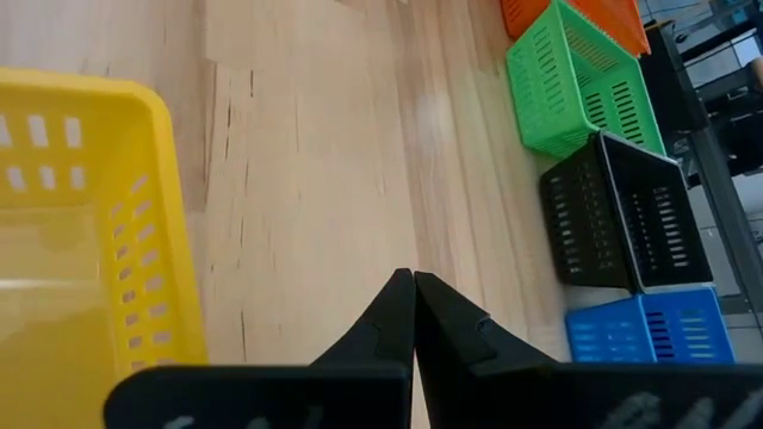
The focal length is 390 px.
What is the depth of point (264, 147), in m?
0.182
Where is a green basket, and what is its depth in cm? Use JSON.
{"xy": [552, 55], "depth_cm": 28.4}
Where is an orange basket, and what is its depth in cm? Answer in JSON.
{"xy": [628, 35], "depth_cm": 36.3}
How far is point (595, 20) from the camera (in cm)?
36.3
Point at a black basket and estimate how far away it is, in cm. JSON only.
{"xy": [624, 234], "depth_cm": 24.9}
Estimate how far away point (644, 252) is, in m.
0.347
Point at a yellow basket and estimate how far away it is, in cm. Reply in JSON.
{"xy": [101, 311], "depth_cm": 13.0}
